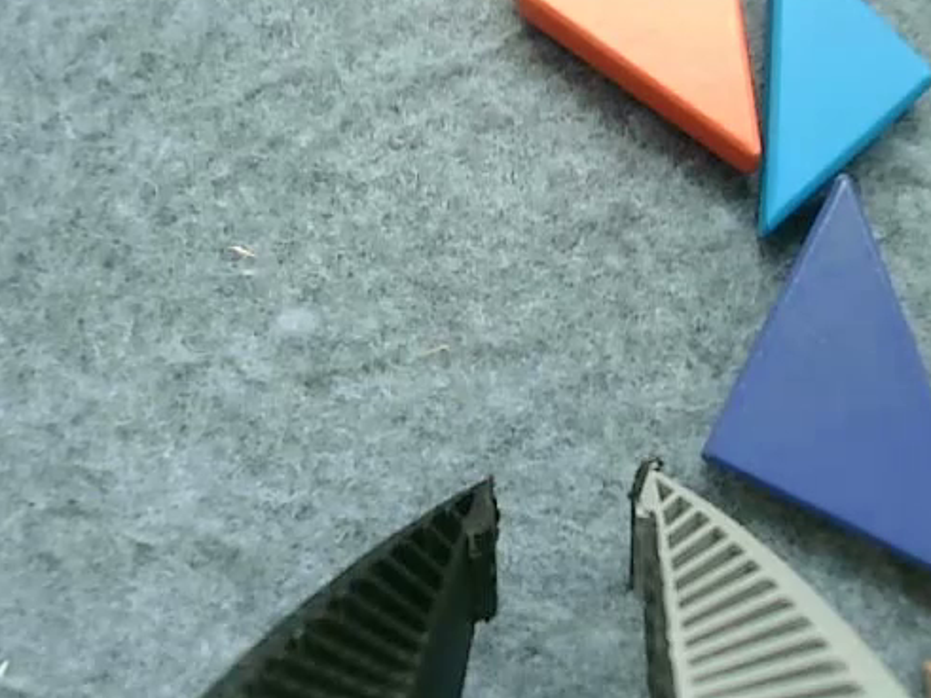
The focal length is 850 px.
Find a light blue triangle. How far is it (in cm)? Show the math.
Location: (842, 78)
Endpoints: (768, 80), (929, 86)
Size in pixels = sqrt((929 - 768)**2 + (86 - 80)**2) = 161 px
Physical size ~ 2.3 cm
Distance = focal length * physical size / size in pixels = 850 * 2.3 / 161 = 12.1 cm
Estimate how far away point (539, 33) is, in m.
0.15
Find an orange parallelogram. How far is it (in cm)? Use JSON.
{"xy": [641, 0], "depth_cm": 13.3}
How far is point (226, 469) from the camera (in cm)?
14.6
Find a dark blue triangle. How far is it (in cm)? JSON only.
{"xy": [831, 420], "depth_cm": 12.4}
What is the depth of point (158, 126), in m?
0.15
